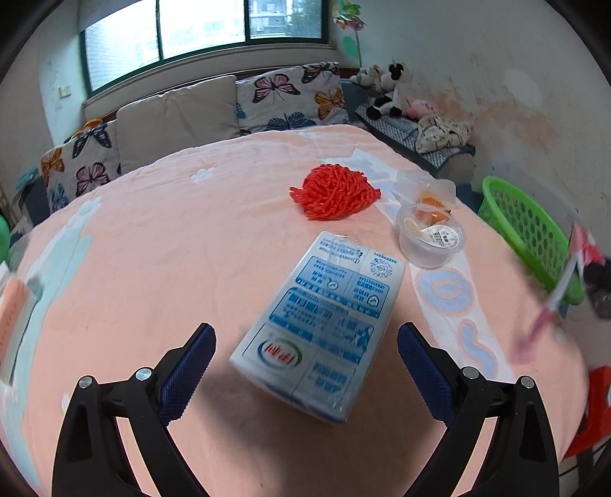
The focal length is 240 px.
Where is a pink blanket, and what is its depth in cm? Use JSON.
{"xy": [175, 240], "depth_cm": 22.3}
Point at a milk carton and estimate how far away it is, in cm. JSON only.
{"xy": [310, 347], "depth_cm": 11.0}
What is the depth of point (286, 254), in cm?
20.7
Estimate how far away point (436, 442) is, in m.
0.098
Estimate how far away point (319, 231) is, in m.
0.227
